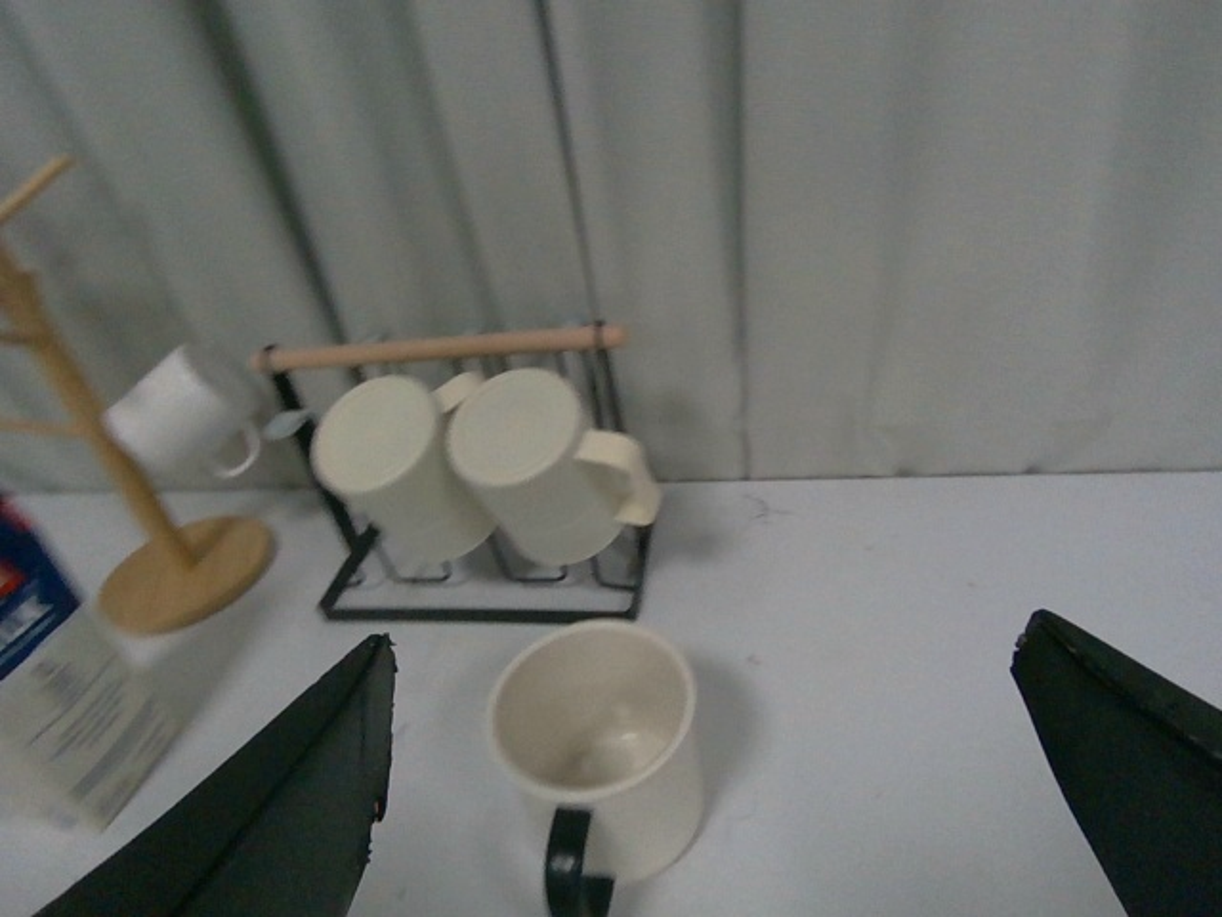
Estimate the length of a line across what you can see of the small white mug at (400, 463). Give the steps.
True span ≈ 10.6 cm
Edge pixels: (393, 375), (407, 548)
Span in the image = √((407 − 393)² + (548 − 375)²) = 174 px
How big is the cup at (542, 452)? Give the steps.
True span ≈ 11.8 cm
Edge pixels: (485, 382), (613, 539)
Span in the image = √((613 − 485)² + (539 − 382)²) = 203 px
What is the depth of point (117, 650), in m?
0.427
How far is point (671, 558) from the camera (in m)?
0.531
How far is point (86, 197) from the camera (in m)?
0.495
